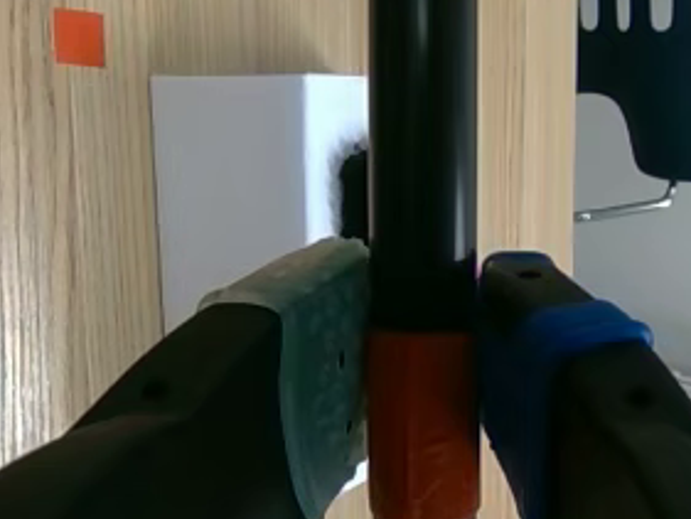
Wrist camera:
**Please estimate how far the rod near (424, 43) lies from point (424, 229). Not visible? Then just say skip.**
Straight-line distance, the rod near (424, 43) to point (424, 229): 2.2 cm.

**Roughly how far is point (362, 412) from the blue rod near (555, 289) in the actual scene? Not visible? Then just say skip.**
skip

